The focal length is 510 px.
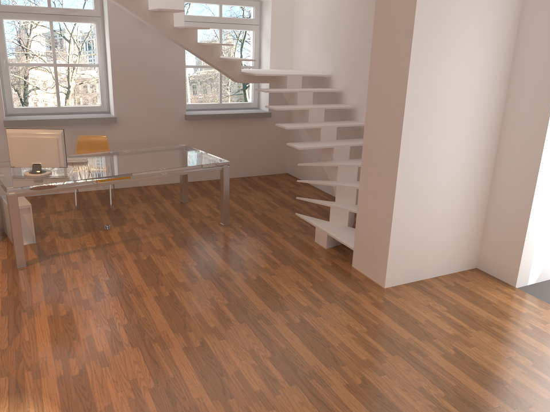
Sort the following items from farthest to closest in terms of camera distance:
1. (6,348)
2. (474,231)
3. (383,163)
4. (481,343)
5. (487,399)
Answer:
(474,231) → (383,163) → (481,343) → (6,348) → (487,399)

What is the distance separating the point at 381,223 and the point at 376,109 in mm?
976

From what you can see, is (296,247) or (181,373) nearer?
(181,373)

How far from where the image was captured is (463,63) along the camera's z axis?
4140 mm

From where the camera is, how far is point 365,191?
4.58m

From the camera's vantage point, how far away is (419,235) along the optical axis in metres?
4.49

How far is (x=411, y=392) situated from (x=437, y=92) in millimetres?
2330

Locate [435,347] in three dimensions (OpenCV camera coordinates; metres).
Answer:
(1.14, 1.01, 3.62)

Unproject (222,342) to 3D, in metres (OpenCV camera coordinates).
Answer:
(-0.37, 0.96, 3.60)

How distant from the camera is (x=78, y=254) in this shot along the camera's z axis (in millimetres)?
4952

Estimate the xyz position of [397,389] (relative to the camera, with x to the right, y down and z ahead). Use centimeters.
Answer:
(76, 114, 316)

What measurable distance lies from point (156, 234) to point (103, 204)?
1.31 metres

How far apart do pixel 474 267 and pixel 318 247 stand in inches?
60.5

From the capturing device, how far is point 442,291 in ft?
14.6

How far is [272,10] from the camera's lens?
741 cm

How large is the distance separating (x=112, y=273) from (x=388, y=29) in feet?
10.3

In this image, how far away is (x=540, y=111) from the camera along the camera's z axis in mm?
4190

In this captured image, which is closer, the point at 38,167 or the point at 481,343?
the point at 481,343

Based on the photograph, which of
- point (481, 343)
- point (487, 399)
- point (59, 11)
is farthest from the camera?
point (59, 11)

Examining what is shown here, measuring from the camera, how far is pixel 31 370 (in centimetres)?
322

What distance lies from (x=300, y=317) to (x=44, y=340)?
6.07 ft

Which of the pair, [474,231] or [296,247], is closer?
[474,231]

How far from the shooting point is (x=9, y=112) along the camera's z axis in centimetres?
658
